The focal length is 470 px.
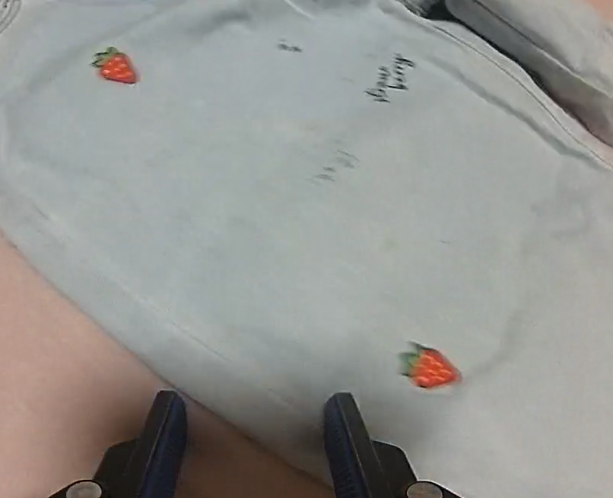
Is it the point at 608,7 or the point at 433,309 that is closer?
the point at 433,309

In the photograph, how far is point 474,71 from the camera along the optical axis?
7.23 inches

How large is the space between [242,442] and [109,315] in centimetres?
4.9

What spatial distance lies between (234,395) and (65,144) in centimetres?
10.1

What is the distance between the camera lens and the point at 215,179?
14.2 centimetres

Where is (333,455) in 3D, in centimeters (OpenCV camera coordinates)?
(0.7, 4.5, 9.7)

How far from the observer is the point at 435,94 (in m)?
0.17

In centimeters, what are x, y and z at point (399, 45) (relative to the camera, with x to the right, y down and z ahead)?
(4.1, -8.7, 18.6)

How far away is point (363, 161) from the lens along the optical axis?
151 mm

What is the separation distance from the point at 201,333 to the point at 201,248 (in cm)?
2.5

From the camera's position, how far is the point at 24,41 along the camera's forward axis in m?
0.17

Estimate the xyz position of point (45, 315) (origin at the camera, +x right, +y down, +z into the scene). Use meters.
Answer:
(-0.072, 0.017, 0.113)

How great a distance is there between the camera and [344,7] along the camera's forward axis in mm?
191

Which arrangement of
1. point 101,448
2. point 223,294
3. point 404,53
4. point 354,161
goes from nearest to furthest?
1. point 101,448
2. point 223,294
3. point 354,161
4. point 404,53

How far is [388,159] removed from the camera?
6.04 inches

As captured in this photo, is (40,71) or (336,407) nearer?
(336,407)

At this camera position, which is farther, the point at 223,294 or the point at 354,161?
the point at 354,161

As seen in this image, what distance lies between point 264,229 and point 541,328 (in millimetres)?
90

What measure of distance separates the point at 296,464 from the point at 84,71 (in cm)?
15.8

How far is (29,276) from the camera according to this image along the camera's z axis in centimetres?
11.8

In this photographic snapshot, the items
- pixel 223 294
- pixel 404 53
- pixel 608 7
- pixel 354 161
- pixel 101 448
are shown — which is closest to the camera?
pixel 101 448

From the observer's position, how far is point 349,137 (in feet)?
0.51

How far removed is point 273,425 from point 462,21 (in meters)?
0.21
